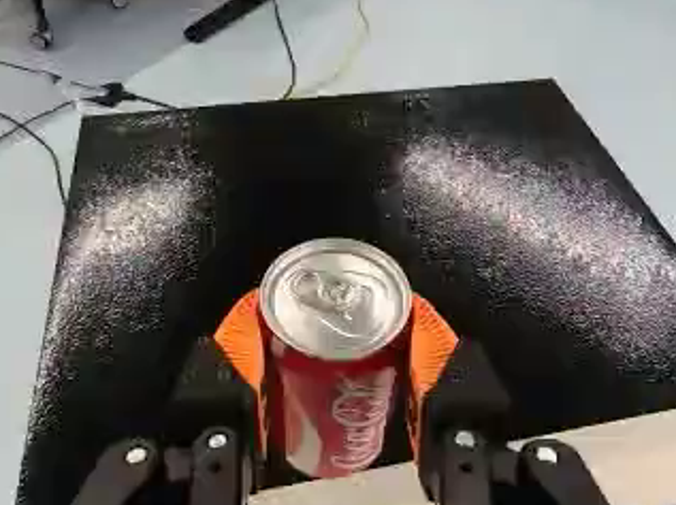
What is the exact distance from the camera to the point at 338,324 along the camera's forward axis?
0.576 ft

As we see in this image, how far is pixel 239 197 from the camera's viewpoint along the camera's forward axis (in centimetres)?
40.8

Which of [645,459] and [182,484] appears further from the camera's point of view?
[645,459]

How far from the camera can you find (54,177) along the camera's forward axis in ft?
4.786

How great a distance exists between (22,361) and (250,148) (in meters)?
0.987

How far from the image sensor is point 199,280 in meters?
0.361

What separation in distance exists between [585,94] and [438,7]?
2.443 ft

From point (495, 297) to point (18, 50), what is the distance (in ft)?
6.807

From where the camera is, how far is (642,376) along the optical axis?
336 mm

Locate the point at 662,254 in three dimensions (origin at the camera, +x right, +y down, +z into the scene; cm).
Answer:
(25.3, 0.1, 39.7)

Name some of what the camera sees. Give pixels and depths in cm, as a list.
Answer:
- upright red can [340,393]: 18.3 cm

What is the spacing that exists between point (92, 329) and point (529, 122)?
1.354 feet

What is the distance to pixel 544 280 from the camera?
0.377 metres

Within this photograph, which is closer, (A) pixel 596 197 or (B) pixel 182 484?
(B) pixel 182 484

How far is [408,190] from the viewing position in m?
0.422

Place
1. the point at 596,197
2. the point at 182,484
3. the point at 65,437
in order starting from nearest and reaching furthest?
the point at 182,484, the point at 65,437, the point at 596,197

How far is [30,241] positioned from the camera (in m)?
1.325

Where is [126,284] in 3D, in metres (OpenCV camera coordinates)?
(-0.147, 0.022, 0.356)
